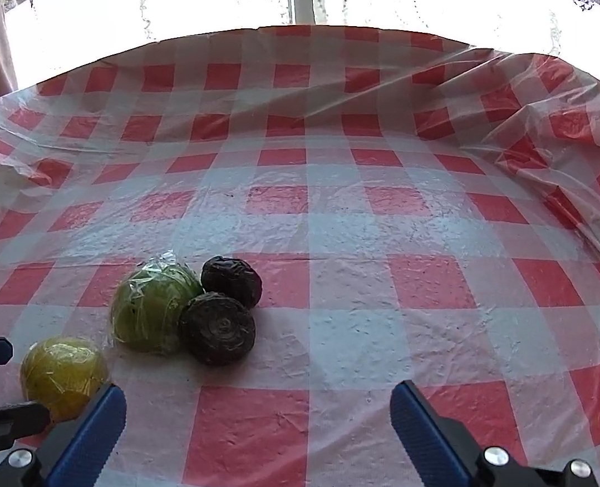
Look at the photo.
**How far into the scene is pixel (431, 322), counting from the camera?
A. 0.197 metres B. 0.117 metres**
A

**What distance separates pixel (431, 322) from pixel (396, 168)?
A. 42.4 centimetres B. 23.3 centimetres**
B

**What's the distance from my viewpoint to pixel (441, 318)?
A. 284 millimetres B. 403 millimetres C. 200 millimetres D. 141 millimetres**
C

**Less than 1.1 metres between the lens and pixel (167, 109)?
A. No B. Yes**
B

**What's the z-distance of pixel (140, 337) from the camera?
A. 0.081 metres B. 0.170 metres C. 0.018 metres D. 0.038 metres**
B

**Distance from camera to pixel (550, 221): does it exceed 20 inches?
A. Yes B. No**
B

